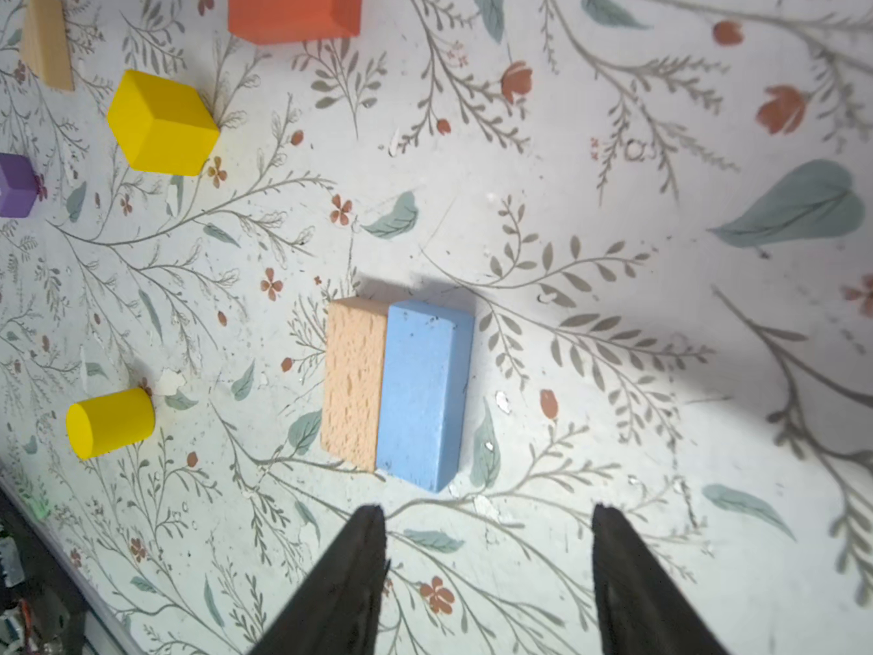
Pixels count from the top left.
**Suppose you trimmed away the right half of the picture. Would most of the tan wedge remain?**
yes

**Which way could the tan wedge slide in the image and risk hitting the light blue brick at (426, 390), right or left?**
right

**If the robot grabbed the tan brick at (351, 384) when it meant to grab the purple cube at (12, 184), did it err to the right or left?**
right

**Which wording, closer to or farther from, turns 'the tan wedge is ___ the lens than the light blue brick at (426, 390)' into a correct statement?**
farther from

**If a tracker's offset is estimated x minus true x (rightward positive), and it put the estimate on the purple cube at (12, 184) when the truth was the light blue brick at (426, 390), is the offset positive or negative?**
negative

